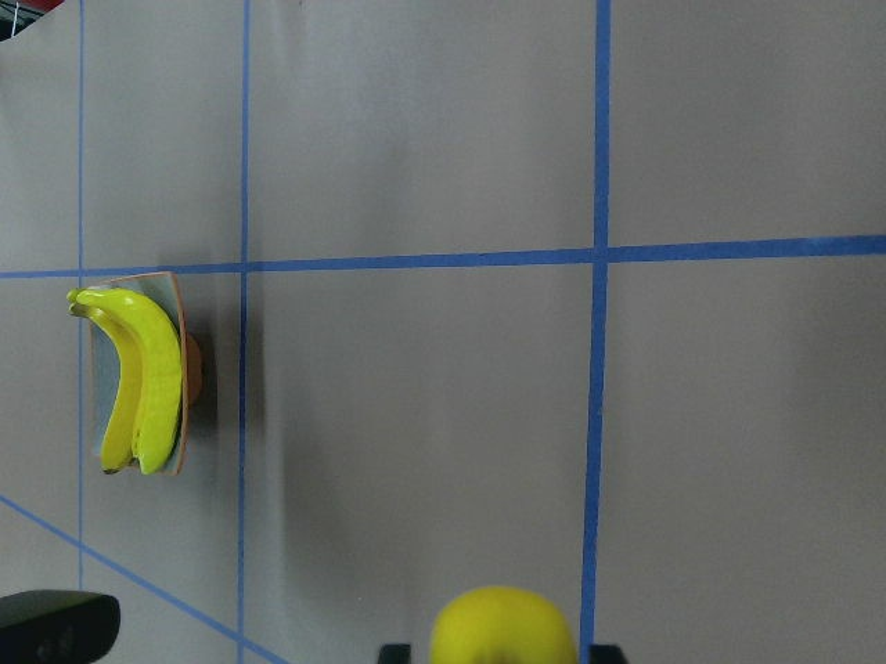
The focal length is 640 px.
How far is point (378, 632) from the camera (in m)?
0.556
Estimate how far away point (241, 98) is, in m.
0.665
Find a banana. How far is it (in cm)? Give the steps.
Pixel: (128, 307)
Endpoints: (112, 288), (174, 442)
Span in pixels = √((174 - 112)² + (442 - 288)²) = 166 px
Real span ≈ 17.1 cm
Depth = focal length × real span / span in pixels = 640 × 17.1 / 166 = 65.9 cm
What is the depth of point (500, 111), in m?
0.465
